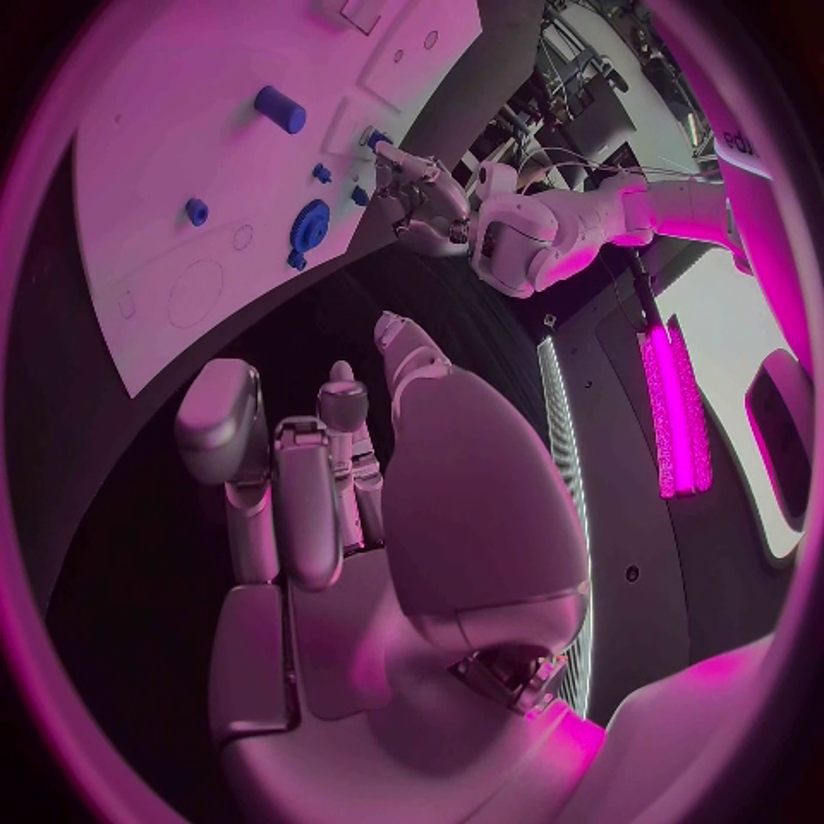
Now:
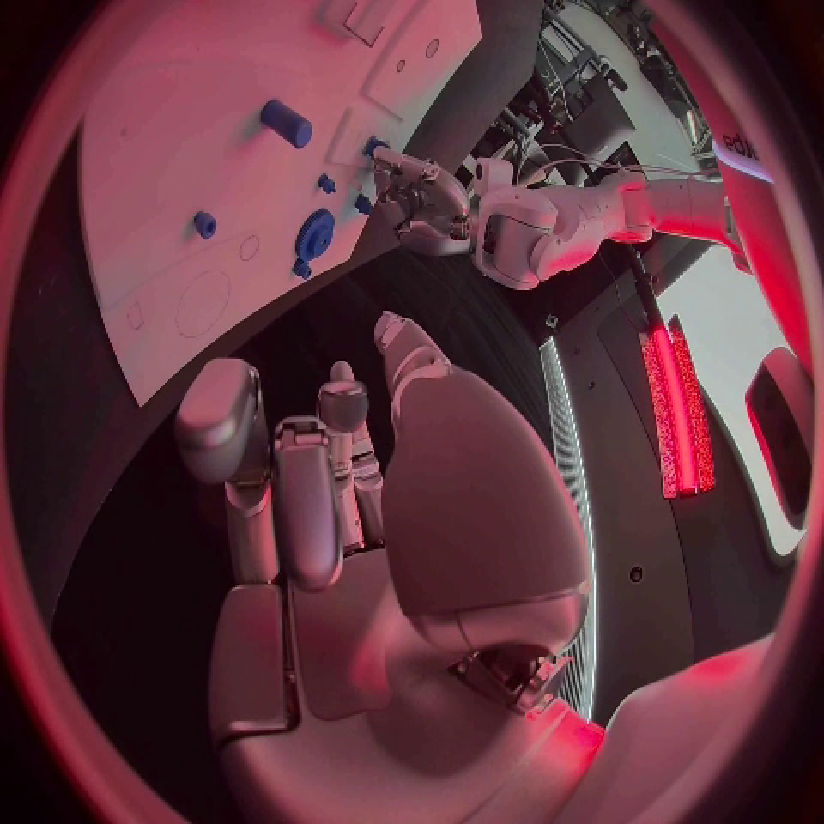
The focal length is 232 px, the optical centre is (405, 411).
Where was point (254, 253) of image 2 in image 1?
[248, 242]
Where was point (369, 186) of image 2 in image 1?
[367, 178]
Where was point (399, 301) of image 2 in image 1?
[396, 295]
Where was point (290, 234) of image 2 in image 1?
[285, 224]
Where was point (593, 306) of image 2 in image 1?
[591, 306]
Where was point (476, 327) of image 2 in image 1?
[474, 324]
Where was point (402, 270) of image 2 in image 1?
[400, 266]
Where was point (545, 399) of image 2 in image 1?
[542, 398]
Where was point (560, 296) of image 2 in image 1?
[558, 295]
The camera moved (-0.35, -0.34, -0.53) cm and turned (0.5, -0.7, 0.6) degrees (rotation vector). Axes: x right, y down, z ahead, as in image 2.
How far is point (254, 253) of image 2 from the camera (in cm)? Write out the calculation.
Match in image 1: (248, 242)
Lens distortion: too large to triangulate
Depth by eye ≈ 18.7 cm
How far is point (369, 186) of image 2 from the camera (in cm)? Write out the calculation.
Match in image 1: (367, 178)
Lens distortion: too large to triangulate
Depth by eye ≈ 28.2 cm
